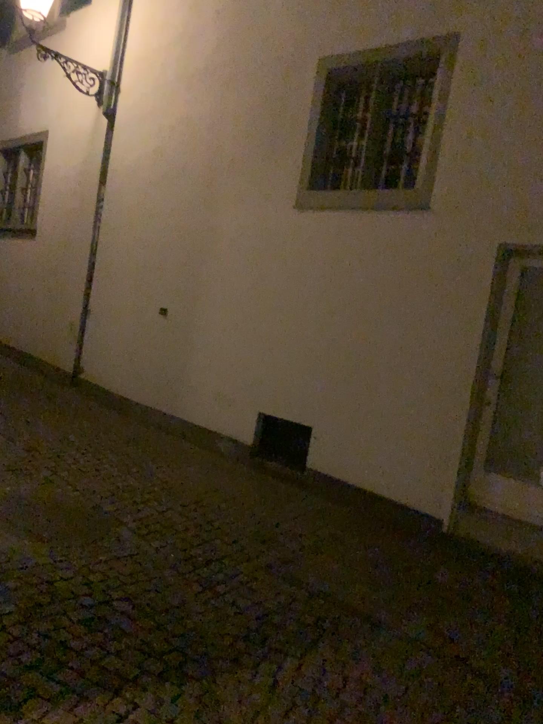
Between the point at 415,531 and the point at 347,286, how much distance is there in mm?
1954

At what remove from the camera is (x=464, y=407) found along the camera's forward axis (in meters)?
4.30

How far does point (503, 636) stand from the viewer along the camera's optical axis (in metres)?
3.14

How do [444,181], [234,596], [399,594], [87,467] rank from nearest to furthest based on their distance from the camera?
[234,596]
[399,594]
[444,181]
[87,467]

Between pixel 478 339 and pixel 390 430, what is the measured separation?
0.93 metres

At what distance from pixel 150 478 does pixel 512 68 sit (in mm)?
4045

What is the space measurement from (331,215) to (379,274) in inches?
26.5

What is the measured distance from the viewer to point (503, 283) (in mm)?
4180

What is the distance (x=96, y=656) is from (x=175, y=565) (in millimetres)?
985

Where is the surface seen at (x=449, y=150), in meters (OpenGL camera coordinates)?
(1.31, 1.49, -4.40)

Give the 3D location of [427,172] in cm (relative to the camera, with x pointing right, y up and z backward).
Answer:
(117, 135, -448)

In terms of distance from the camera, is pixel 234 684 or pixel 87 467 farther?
pixel 87 467

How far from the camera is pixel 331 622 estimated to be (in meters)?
3.12

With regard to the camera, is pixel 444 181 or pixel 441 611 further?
pixel 444 181

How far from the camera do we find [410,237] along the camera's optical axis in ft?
15.0

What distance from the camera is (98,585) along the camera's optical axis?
10.3 feet

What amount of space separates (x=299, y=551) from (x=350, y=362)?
63.2 inches

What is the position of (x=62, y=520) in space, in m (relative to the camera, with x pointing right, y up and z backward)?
(-1.33, -1.06, -3.83)

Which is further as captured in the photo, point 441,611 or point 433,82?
point 433,82

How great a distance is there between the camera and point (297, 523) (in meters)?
4.31

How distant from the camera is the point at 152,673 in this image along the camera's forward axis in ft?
8.14

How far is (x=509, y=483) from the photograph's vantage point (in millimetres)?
4250

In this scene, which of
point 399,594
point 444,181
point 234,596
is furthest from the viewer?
point 444,181
